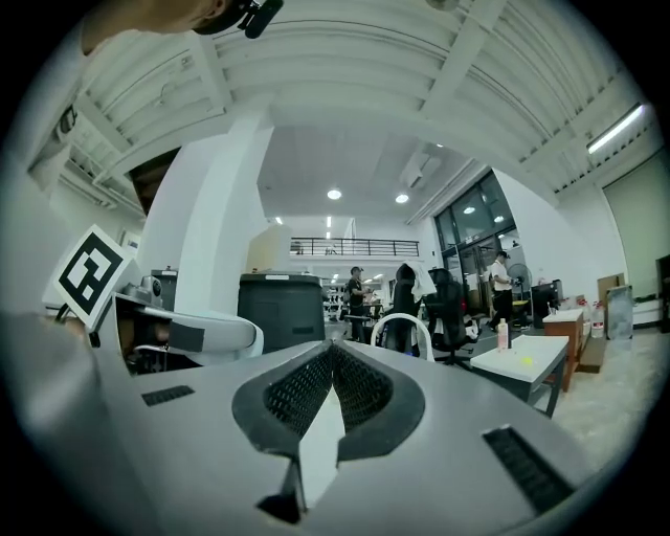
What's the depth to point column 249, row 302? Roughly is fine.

I'd estimate 85 centimeters.

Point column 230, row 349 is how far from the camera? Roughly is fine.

It's 11 centimeters away.

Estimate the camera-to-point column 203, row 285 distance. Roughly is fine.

Approximately 56 centimeters.

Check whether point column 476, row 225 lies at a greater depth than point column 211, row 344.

yes

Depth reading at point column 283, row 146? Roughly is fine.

Point column 283, row 146 sits about 403 centimeters away.

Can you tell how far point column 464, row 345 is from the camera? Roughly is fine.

121 centimeters, roughly.

